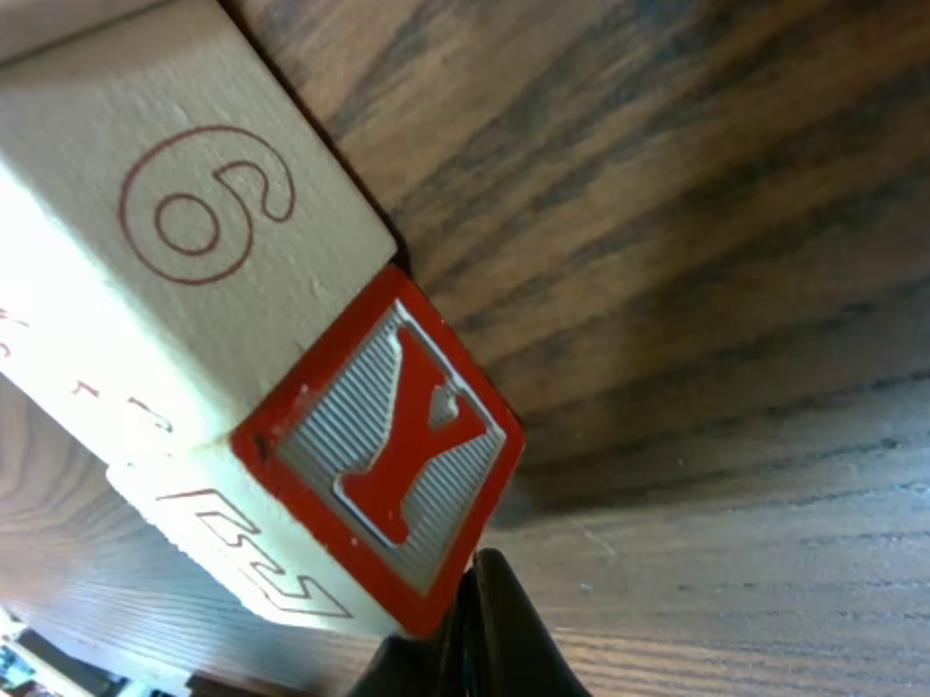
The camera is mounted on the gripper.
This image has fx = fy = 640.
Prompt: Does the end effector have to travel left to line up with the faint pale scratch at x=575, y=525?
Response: No.

